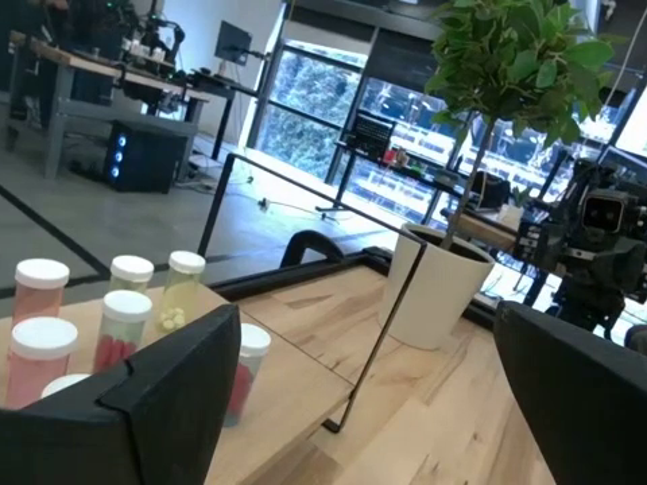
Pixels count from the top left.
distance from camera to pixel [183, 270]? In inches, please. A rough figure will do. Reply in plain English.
Pixel [183, 270] sits about 13 in away.
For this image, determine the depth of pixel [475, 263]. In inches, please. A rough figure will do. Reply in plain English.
That's 21 in.
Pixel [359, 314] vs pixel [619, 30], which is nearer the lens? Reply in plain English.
Going with pixel [359, 314].
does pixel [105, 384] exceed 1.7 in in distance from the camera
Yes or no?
yes
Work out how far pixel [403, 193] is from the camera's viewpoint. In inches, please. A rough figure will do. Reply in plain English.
It's about 182 in away.
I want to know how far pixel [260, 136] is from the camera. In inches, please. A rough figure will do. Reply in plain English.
About 203 in from the camera.
